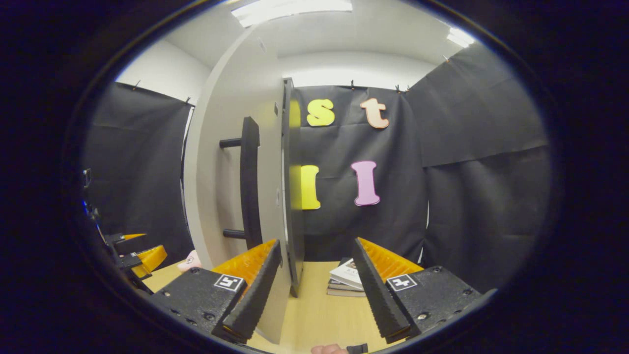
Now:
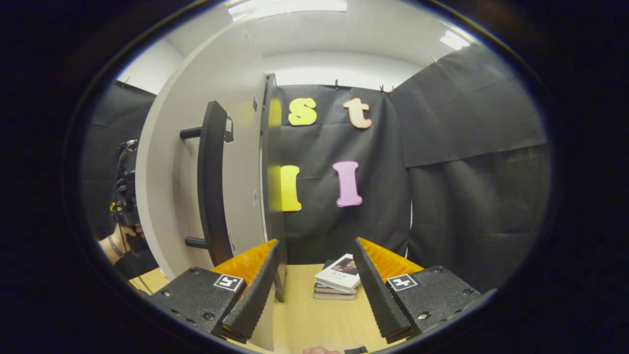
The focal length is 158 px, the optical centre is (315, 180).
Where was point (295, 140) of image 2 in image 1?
[314, 141]
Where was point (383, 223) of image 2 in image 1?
[399, 222]
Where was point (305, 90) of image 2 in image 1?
[322, 91]
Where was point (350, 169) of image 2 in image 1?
[368, 169]
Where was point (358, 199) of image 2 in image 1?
[376, 199]
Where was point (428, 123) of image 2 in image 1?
[443, 122]
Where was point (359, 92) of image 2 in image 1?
[376, 92]
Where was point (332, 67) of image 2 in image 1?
[348, 67]
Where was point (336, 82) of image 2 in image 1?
[352, 83]
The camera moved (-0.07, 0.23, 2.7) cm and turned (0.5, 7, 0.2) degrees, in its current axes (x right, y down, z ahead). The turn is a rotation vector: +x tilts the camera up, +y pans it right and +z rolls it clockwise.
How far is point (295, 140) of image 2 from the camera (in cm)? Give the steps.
Match in image 1: (314, 141)
Lens distortion: too large to triangulate
Estimated depth ≈ 94.6 cm
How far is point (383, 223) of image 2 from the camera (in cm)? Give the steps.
Match in image 1: (399, 222)
Lens distortion: too large to triangulate
Estimated depth ≈ 90.2 cm
